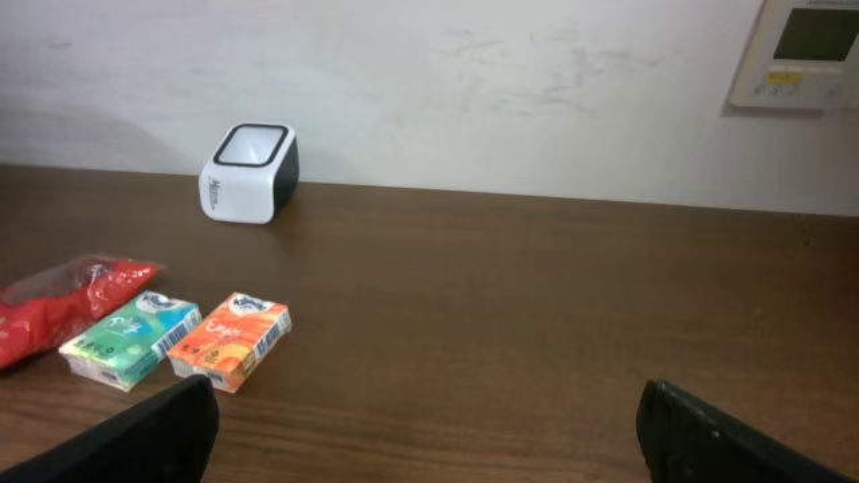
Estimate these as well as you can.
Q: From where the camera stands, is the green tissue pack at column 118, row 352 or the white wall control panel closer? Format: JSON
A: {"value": "green tissue pack"}
